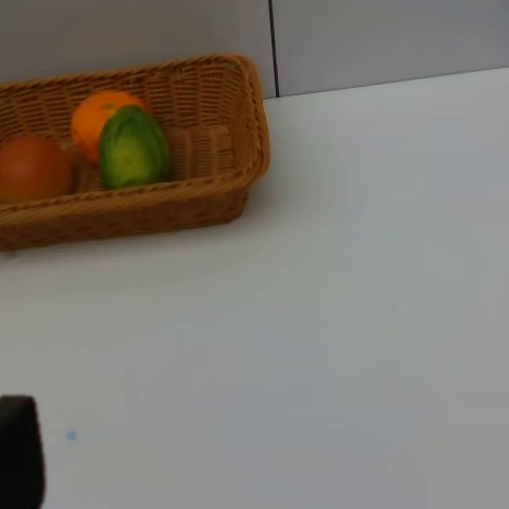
In which lateral direction, left or right, does the tan basket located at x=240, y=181 sit relative to the gripper?
Answer: left
How much distance separates the camera from the tan basket?
Answer: 49.8 centimetres
